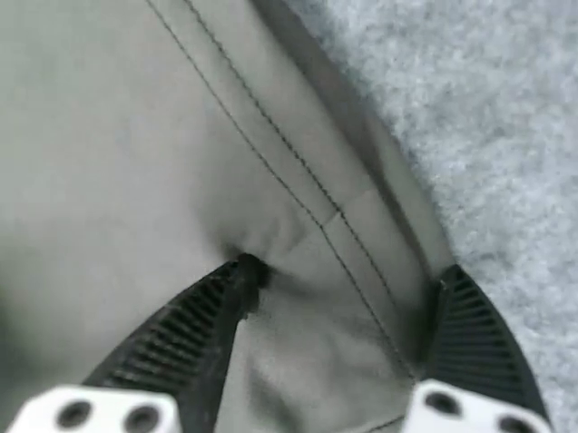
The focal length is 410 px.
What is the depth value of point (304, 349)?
12.5 cm.
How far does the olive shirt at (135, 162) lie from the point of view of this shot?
12.0 cm.
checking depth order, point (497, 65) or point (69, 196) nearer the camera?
Point (497, 65).
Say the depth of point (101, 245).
13.4 cm.
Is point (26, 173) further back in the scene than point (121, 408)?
Yes.
